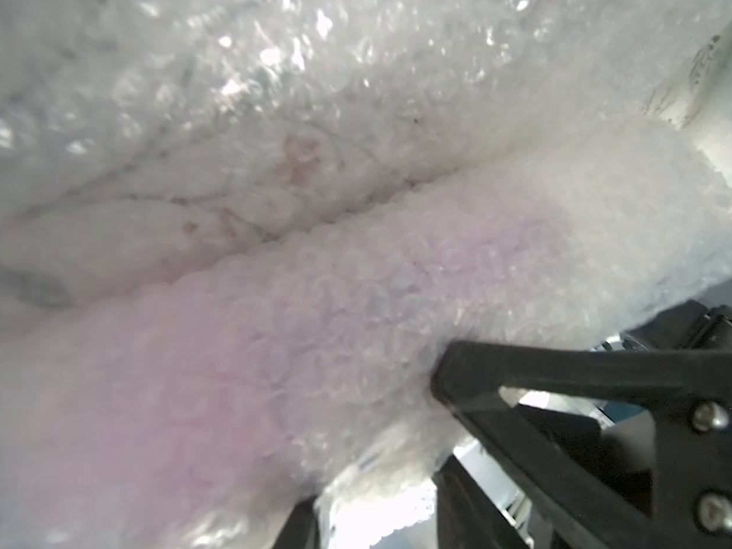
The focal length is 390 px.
Check: pixel (712, 13) nearer than 100 mm to camera? Return a boolean. False
what is distance of pixel (727, 95) to the camera
Use millimeters. ~253 mm
From where this photo was taken, how far away is pixel (300, 466)? Use millimeters. ~87 mm
